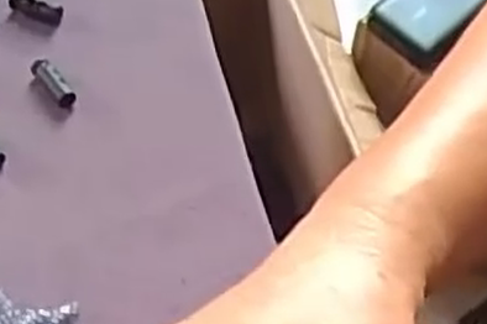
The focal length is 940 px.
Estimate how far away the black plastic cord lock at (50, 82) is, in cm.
40.2
